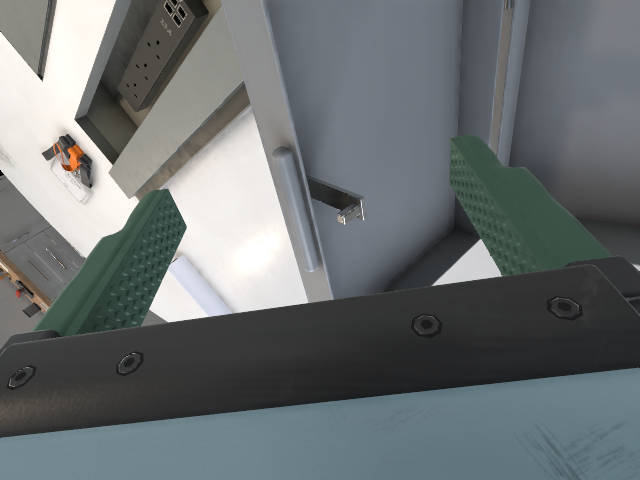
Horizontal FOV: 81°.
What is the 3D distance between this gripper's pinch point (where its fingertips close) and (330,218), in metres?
0.078

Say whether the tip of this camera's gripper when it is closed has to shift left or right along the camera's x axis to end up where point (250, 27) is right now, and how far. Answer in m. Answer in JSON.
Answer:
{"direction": "left", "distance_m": 0.021}

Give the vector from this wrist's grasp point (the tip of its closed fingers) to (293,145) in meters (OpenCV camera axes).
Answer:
(-0.007, -0.018, 0.007)

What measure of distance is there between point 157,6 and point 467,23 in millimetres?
488

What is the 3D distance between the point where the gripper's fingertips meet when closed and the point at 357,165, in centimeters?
8.3

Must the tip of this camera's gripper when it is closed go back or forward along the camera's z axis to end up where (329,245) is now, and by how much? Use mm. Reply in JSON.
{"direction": "forward", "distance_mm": 85}

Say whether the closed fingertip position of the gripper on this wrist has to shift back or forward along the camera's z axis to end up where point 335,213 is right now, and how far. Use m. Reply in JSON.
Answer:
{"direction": "forward", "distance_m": 0.078}

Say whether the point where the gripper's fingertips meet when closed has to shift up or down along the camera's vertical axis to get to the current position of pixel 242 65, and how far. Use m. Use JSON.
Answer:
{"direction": "up", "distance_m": 0.050}

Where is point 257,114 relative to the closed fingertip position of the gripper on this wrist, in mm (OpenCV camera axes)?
(-23, -34, 16)

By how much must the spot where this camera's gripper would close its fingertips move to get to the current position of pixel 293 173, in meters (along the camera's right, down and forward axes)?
(-0.007, -0.007, 0.013)

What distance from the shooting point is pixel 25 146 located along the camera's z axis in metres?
0.993

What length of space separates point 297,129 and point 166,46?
1.696 feet

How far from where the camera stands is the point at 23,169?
1.124m

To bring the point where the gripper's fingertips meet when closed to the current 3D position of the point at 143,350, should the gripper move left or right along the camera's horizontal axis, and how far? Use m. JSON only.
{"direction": "left", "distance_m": 0.027}

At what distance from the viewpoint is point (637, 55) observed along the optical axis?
24.4 cm

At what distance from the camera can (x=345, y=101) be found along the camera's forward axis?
20.2 cm

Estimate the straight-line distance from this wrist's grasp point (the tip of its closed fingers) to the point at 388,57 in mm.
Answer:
109

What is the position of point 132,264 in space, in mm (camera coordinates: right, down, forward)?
(-59, 8, 119)

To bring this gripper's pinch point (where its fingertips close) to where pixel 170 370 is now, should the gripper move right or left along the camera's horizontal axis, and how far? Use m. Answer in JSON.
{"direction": "left", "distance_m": 0.020}

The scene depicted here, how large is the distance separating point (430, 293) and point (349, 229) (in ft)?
0.589
